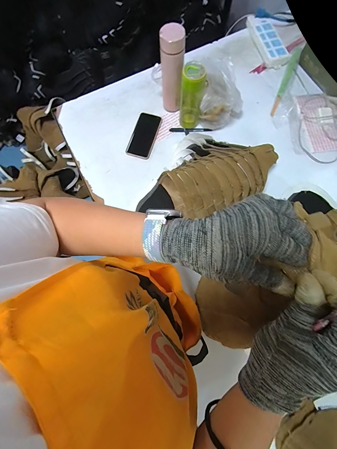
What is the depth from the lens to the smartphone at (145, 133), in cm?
72.2
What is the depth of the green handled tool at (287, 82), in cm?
77.1
